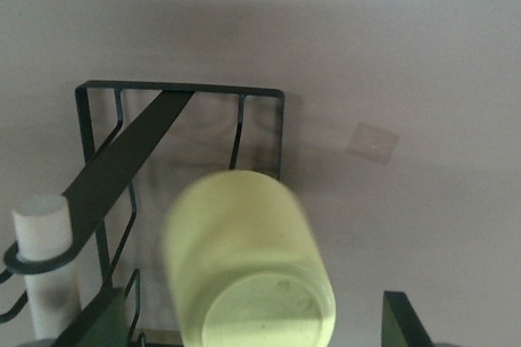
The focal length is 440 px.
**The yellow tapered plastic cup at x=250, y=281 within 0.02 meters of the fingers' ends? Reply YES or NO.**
YES

